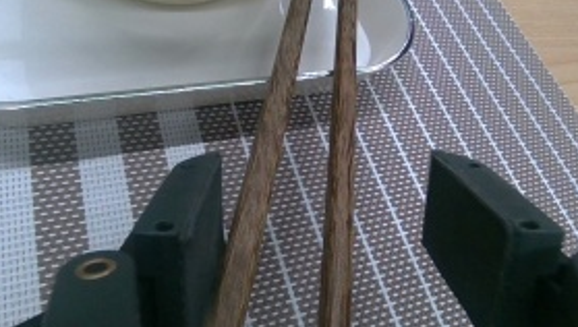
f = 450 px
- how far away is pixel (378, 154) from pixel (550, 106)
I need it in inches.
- 3.4in
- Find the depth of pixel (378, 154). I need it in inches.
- 5.8in
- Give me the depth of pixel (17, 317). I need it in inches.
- 3.8in
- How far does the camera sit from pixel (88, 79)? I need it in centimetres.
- 12.9cm
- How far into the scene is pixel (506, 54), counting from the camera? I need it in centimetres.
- 19.2cm
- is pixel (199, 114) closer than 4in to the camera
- Nope
